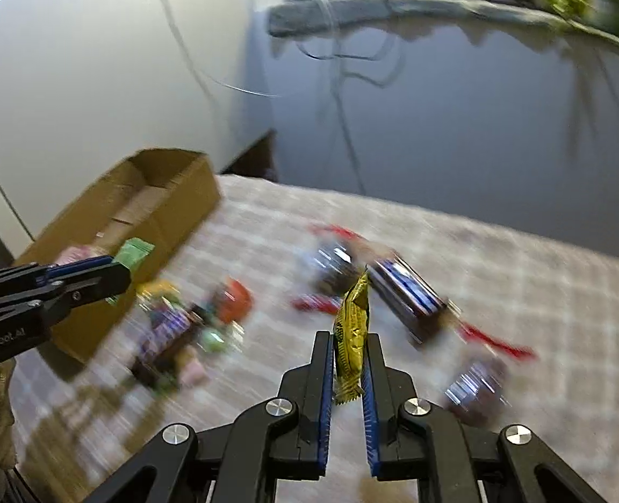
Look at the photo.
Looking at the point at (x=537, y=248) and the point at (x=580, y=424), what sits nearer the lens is the point at (x=580, y=424).
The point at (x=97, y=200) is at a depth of 38.7 cm.
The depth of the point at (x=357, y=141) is 74.6 cm.
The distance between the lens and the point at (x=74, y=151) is 39.7 cm.
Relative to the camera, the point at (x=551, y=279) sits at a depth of 23.2 cm.
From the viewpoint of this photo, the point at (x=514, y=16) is 38.5 cm away.
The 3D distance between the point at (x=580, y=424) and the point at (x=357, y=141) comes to 71.4 cm.
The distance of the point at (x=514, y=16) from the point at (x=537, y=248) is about 45.1 cm.
